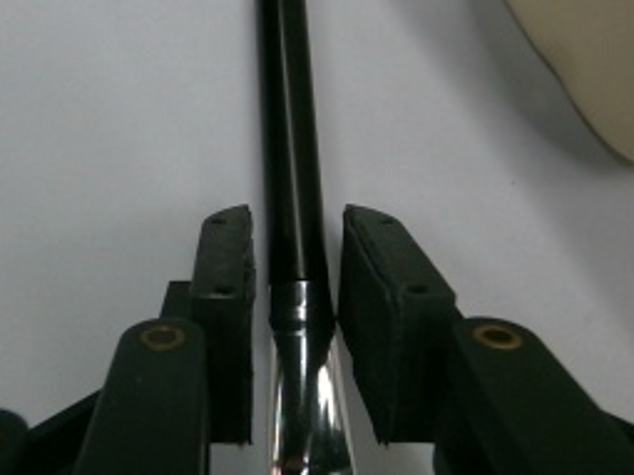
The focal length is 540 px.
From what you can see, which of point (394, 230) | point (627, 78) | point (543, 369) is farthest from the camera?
point (627, 78)

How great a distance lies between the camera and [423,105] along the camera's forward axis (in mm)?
128

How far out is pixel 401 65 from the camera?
0.425 ft

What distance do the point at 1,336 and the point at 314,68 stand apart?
0.090 m

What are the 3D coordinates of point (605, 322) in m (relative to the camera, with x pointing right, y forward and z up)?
(0.060, 0.122, -0.018)

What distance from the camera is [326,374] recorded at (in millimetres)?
87

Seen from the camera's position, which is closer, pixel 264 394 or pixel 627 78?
pixel 264 394

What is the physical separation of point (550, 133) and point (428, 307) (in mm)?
78

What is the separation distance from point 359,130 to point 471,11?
0.143ft

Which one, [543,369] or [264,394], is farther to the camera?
[264,394]

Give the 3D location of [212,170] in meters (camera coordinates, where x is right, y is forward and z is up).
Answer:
(-0.023, 0.117, 0.015)

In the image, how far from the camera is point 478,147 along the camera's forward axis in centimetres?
12.7

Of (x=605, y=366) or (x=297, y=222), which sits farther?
(x=605, y=366)

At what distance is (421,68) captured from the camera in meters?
0.130

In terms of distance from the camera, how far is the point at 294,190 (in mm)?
92

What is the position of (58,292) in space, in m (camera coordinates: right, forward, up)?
(-0.053, 0.106, -0.011)

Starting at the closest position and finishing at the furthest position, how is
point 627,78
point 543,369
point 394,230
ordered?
point 543,369 < point 394,230 < point 627,78

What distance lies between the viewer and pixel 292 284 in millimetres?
88

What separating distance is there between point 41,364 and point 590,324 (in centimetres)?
11.3

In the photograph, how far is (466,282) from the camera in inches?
4.70

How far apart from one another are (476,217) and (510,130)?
0.92 inches

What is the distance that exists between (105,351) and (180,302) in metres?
0.037

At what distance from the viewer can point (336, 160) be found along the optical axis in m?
0.122
